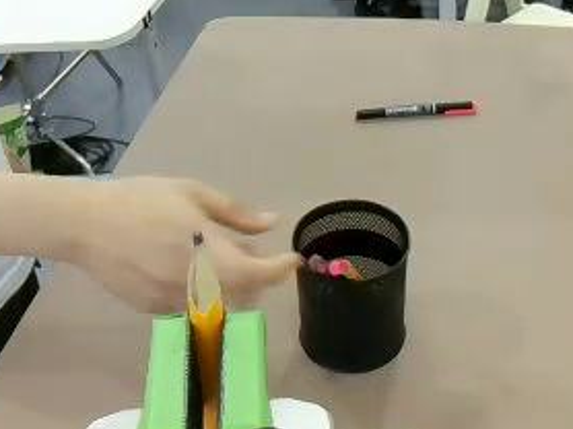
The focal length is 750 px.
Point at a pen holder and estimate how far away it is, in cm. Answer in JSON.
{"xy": [351, 322], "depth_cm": 50.5}
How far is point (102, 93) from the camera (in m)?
2.73
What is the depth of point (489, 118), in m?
0.76
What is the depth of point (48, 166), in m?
2.29
